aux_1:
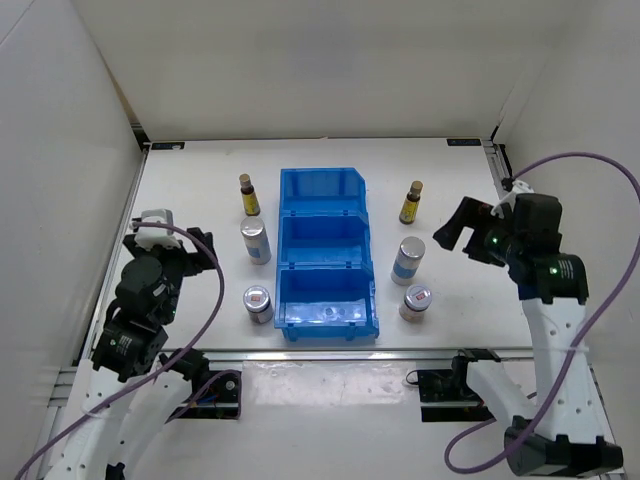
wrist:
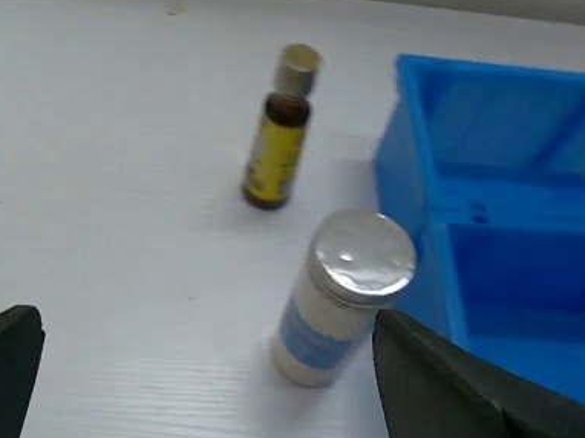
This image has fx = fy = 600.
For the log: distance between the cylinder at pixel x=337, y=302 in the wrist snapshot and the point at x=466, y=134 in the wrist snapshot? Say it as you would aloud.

eleven inches

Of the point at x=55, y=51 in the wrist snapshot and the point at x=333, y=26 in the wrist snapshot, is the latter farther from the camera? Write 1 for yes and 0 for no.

1

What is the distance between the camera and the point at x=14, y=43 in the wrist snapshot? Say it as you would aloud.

twenty-three inches

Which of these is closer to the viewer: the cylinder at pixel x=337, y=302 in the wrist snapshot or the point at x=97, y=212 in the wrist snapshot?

the cylinder at pixel x=337, y=302 in the wrist snapshot

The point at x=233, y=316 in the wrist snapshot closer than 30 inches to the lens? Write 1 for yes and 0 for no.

1

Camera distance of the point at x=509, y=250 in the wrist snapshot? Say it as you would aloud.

seventeen inches

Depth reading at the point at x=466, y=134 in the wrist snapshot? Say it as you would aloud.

twenty-two inches

